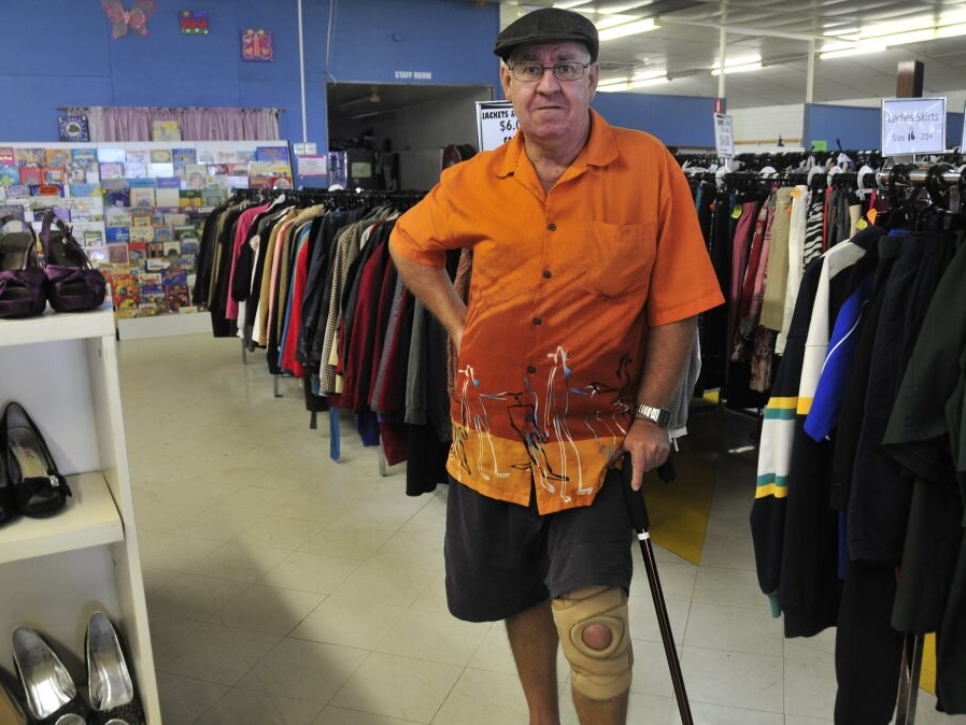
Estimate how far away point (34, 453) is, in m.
1.60
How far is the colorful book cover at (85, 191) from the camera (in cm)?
719.5
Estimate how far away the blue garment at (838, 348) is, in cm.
185.2
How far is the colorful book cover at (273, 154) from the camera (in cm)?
792.6
